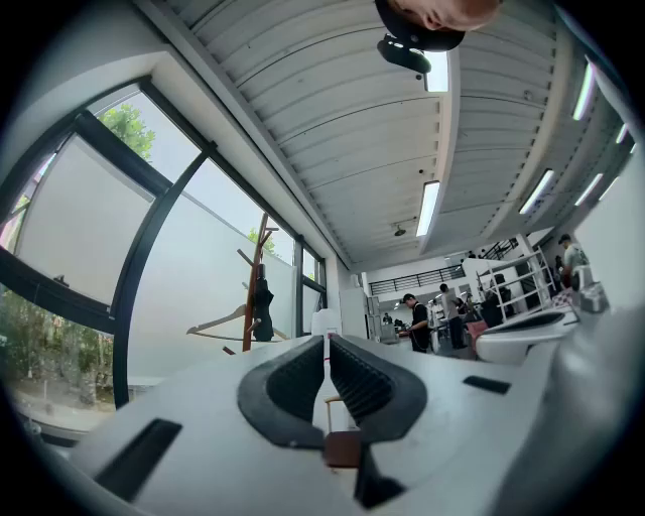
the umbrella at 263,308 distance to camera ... 0.6 m
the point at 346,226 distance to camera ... 2.7 m
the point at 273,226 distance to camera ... 1.9 m
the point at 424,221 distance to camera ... 2.0 m
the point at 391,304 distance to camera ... 6.1 m
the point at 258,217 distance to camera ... 1.7 m
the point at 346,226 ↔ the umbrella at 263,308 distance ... 2.4 m
